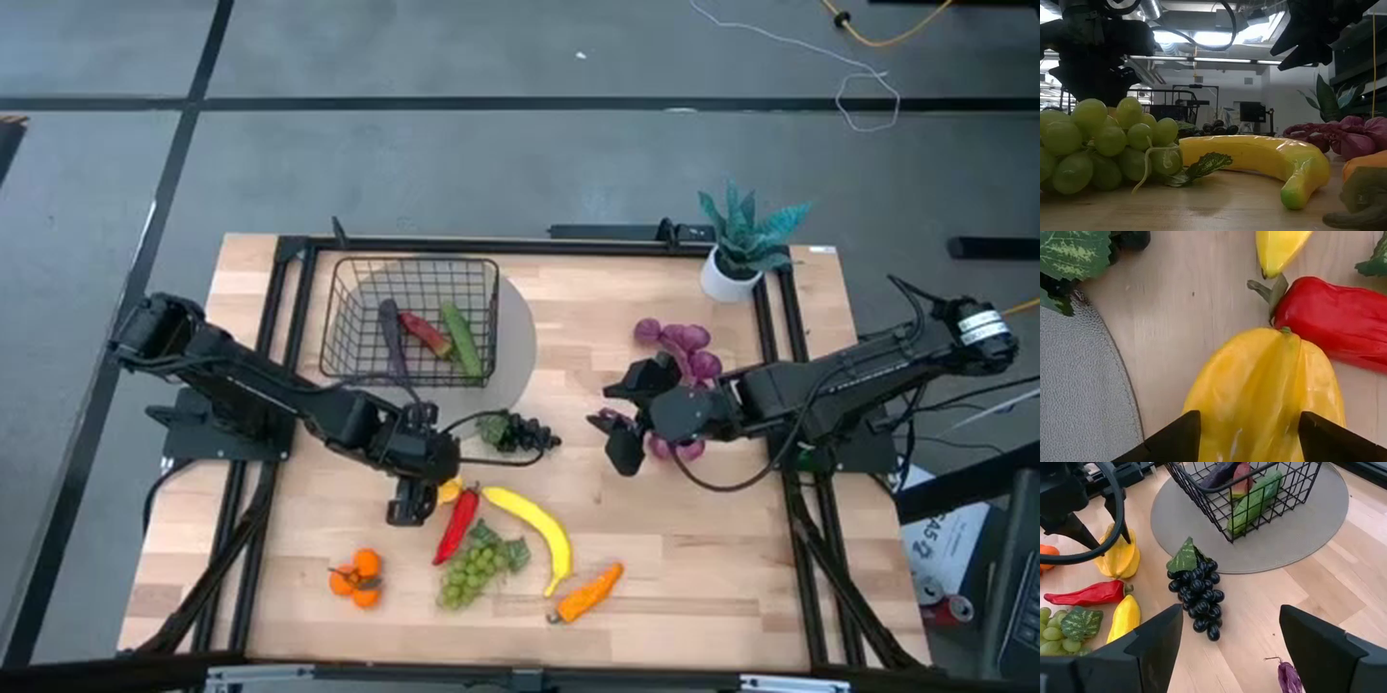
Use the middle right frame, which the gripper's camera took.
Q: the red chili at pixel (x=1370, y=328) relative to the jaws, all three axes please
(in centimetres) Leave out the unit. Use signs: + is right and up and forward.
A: [+5.9, +3.6, +3.0]
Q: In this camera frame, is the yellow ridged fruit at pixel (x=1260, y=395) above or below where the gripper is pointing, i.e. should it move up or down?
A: up
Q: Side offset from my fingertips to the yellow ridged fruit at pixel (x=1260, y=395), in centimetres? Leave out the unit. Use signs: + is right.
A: +0.4
